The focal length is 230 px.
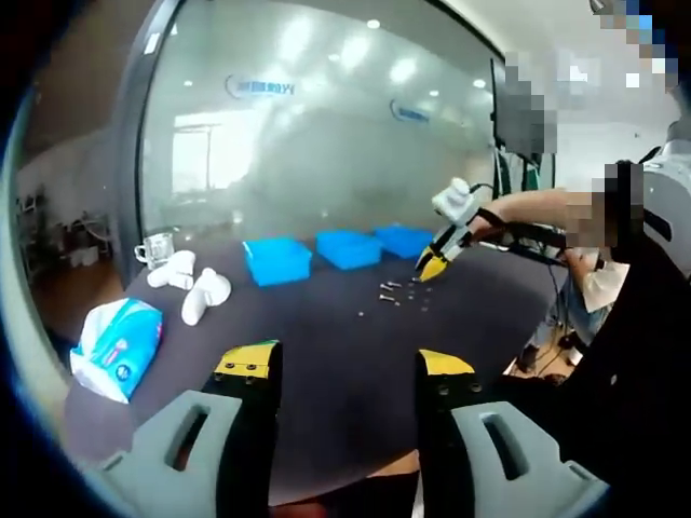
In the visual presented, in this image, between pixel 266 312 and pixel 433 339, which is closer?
pixel 433 339

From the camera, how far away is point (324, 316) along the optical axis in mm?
341

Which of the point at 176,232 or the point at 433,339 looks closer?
the point at 433,339

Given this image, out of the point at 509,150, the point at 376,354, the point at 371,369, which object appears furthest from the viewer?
the point at 509,150

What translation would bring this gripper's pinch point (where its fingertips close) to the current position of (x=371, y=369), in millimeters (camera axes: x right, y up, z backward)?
(25, -82, -111)

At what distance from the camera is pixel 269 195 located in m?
0.697

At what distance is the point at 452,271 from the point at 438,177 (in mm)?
667

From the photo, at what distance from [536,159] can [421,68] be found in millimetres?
894

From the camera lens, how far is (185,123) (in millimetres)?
484

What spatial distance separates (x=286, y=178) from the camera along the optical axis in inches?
27.85

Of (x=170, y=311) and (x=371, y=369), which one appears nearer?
(x=371, y=369)

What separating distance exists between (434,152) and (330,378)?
42.11 inches

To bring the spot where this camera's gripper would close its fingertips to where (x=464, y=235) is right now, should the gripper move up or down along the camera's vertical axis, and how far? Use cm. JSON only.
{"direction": "up", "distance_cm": 8.2}

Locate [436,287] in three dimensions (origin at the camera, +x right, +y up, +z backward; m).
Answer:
(0.179, -0.074, -0.457)

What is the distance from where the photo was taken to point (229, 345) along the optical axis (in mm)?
247

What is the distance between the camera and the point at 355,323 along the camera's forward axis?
328mm

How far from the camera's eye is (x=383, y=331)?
0.308 metres

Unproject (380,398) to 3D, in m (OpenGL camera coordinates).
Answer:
(0.029, -0.146, -0.194)

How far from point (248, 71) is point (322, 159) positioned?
42.5cm

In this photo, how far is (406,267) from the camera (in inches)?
22.40

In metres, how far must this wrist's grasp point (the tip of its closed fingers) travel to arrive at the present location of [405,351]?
0.176

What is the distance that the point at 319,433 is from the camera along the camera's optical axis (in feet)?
0.493

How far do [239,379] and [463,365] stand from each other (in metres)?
0.097

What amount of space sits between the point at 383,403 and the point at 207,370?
196 mm

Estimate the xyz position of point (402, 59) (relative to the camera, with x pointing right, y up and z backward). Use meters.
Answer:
(0.228, 0.876, -0.747)

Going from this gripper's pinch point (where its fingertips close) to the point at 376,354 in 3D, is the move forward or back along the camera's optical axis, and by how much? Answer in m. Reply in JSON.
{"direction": "forward", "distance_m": 0.137}

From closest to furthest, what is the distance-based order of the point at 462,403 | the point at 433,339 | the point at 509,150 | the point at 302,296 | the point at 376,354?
the point at 462,403 < the point at 376,354 < the point at 433,339 < the point at 302,296 < the point at 509,150
